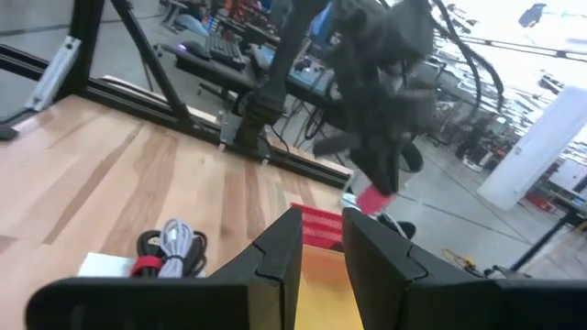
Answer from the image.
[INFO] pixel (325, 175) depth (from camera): 0.8 metres.
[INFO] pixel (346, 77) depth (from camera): 0.4 metres.
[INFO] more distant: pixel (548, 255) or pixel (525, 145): Pixel (525, 145).
